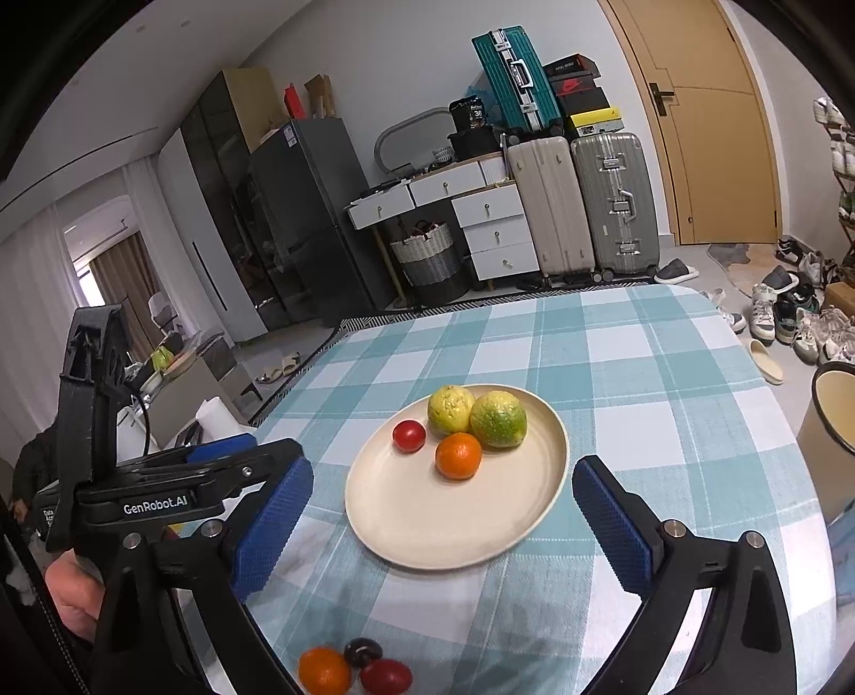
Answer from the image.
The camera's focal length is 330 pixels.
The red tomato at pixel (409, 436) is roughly 1.4 inches across.
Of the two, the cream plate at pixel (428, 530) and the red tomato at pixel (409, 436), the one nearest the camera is the cream plate.
